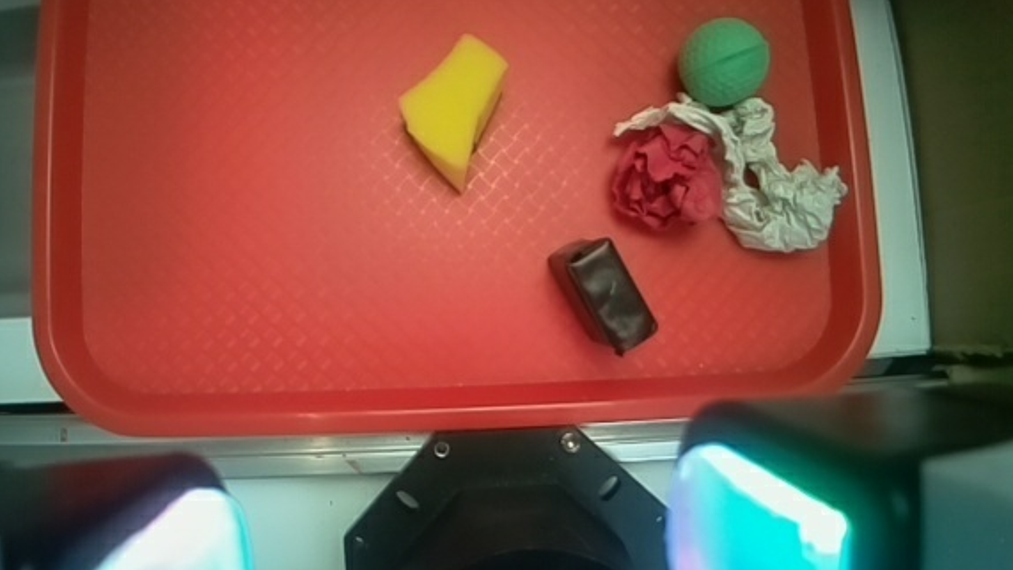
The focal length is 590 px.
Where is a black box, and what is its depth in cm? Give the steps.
Position in the image: (604, 295)
Endpoints: (574, 243), (632, 349)
Span in pixels = √((632 − 574)² + (349 − 243)²) = 121 px
Actual span ≈ 5.1 cm
Depth = focal length × actual span ÷ span in pixels = 590 × 5.1 ÷ 121 = 24.9 cm
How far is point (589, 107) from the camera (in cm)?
29.0
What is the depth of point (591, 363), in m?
0.284
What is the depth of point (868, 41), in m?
0.300
